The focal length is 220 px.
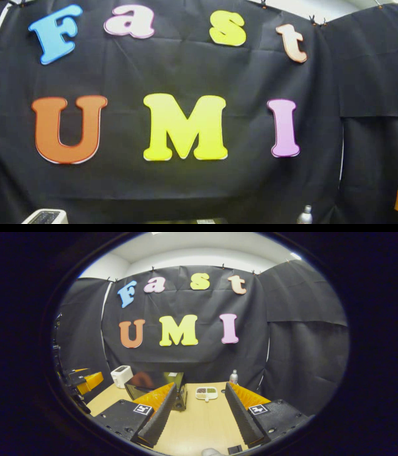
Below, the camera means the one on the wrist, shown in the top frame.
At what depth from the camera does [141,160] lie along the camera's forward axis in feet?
2.355

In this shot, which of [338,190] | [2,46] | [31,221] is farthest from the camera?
[338,190]

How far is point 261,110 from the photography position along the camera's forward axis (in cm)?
88.7

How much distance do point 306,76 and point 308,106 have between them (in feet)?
0.537

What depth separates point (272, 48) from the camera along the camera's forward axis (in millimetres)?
951

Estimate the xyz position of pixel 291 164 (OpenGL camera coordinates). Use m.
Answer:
(0.425, -0.240, -0.866)

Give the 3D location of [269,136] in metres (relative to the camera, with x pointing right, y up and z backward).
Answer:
(0.305, -0.108, -0.863)

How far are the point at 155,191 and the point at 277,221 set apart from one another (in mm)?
593

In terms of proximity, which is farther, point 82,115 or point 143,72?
point 143,72

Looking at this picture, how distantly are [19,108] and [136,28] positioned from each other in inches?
23.58

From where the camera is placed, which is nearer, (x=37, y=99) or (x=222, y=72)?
(x=37, y=99)

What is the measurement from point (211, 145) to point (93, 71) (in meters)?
0.567

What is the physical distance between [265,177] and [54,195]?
854mm

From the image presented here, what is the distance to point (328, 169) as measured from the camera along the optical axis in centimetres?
87.8

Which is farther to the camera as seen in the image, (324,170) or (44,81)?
(324,170)

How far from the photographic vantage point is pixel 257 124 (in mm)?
864

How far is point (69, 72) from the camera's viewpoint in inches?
27.67

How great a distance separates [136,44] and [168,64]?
0.541 ft

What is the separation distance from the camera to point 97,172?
65.9 centimetres

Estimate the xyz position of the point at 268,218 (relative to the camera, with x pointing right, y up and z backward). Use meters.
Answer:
(0.337, -0.514, -0.797)

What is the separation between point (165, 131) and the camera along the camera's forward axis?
0.769 m

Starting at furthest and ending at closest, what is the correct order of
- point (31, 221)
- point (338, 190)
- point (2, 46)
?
point (338, 190) > point (2, 46) > point (31, 221)

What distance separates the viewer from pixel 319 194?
0.849 m
